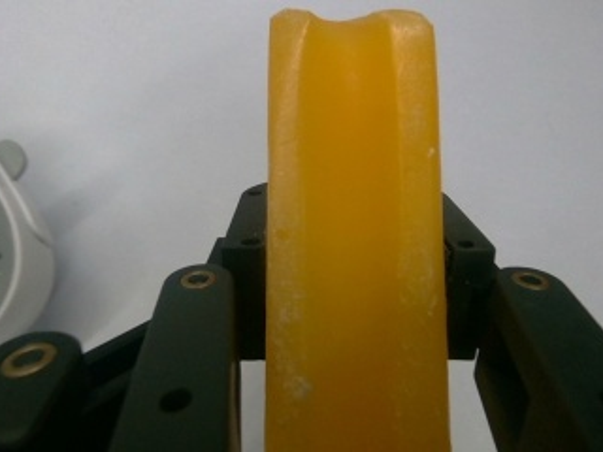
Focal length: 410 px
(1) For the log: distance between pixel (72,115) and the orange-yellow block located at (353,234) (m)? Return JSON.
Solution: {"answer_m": 0.223}
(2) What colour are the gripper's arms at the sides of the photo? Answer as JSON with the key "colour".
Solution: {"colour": "black"}
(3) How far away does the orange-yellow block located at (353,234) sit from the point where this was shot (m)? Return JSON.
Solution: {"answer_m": 0.069}
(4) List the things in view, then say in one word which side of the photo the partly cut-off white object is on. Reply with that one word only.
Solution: Left
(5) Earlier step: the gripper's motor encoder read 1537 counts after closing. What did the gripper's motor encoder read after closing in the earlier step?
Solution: The encoder read 1537 counts.
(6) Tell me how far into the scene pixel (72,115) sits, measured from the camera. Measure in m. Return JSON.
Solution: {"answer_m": 0.233}
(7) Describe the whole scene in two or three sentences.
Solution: A long, translucent piece with a groove down its front stands upright in the centre, with dark gripper linkages on both sides. Behind it is a plain, pale surface. A rounded, light-coloured object is partly visible at the left edge.
